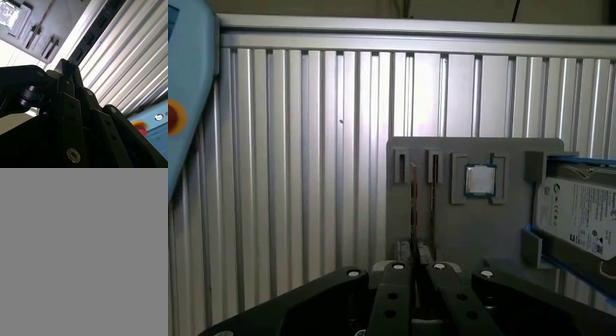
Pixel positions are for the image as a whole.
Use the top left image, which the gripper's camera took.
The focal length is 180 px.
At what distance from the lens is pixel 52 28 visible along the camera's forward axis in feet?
0.932

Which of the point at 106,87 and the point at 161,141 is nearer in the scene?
the point at 106,87

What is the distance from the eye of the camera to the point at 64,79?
0.117 metres

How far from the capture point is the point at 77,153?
0.066 metres

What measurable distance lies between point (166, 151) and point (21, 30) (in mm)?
421

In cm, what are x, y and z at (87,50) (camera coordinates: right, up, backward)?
(0.3, 2.7, -14.0)

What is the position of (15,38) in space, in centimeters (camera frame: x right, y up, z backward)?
(-11.5, 7.6, -27.9)

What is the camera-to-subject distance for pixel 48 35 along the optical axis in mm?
289

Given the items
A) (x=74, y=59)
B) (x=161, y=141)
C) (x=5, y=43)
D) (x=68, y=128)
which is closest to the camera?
(x=68, y=128)

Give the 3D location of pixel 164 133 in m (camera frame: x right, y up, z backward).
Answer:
(0.173, -0.108, -0.409)

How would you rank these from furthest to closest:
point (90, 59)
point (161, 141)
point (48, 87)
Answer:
point (161, 141), point (90, 59), point (48, 87)

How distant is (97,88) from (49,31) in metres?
0.152

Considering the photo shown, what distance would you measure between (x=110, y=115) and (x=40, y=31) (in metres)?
0.219

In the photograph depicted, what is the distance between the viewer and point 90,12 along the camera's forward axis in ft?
0.940

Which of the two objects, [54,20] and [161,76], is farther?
[161,76]

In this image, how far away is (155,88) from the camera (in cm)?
38.2

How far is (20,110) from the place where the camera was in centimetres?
10.3

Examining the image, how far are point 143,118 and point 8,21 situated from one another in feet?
1.041

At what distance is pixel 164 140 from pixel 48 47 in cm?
33.3

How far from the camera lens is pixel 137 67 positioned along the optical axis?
35.2 cm

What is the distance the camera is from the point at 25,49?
0.906ft

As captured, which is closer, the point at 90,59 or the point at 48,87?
the point at 48,87

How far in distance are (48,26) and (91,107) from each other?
0.216m
